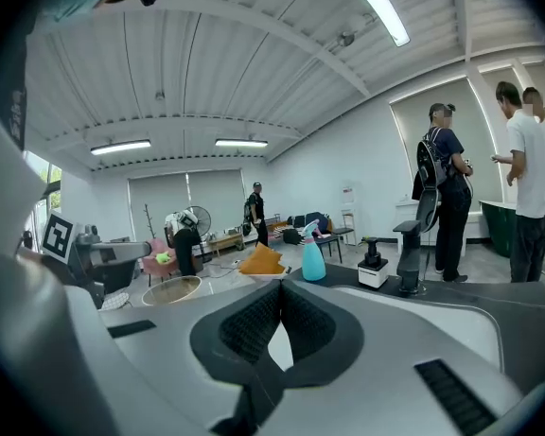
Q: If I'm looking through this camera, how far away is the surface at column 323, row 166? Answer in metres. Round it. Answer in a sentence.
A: Along the camera's viewing axis, the surface at column 323, row 166 is 3.20m out.
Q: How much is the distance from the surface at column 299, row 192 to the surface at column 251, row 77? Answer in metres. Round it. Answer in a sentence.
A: The segment joining the surface at column 299, row 192 and the surface at column 251, row 77 has a length of 3.07m.
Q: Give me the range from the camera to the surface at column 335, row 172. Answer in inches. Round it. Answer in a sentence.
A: Along the camera's viewing axis, the surface at column 335, row 172 is 116in out.
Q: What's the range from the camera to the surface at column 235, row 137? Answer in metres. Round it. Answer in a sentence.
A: The distance from the camera to the surface at column 235, row 137 is 3.28m.
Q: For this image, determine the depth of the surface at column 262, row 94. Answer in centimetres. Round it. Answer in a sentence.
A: In camera coordinates, the surface at column 262, row 94 has a depth of 189cm.
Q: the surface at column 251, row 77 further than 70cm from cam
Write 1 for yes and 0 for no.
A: 1
